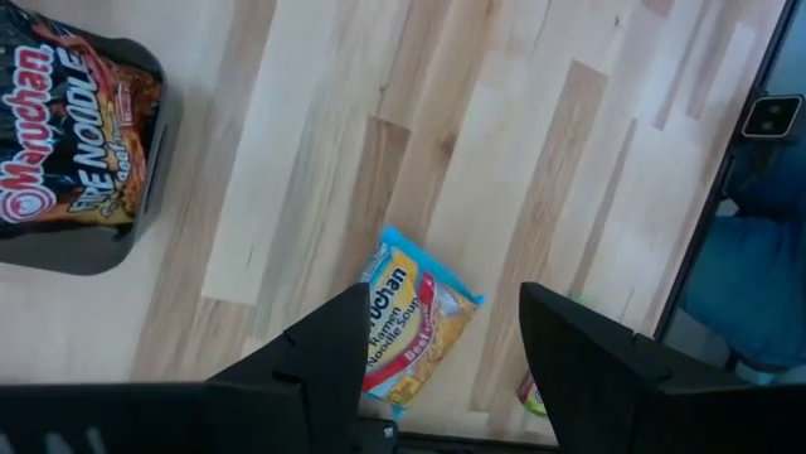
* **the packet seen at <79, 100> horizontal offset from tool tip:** Left: 19.4 centimetres.
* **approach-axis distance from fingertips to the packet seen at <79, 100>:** 14.1 centimetres.
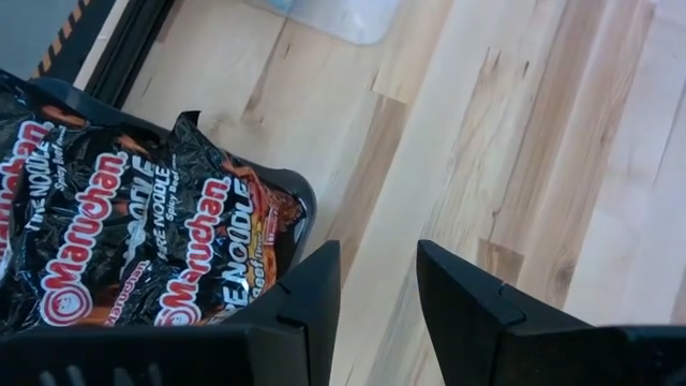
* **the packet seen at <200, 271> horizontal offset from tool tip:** Left: 9.7 centimetres.
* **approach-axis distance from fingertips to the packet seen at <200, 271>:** 8.1 centimetres.
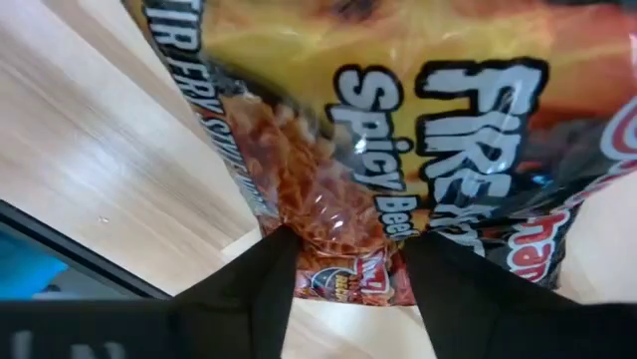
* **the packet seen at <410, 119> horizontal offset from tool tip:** Right: 0.5 centimetres.
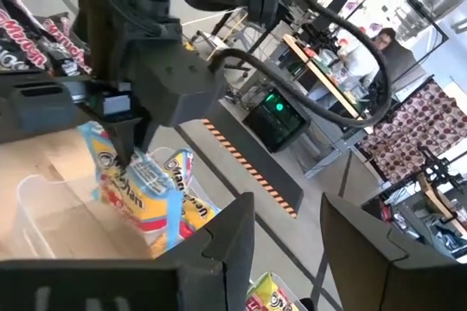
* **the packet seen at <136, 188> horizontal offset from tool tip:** Left: 13.3 centimetres.
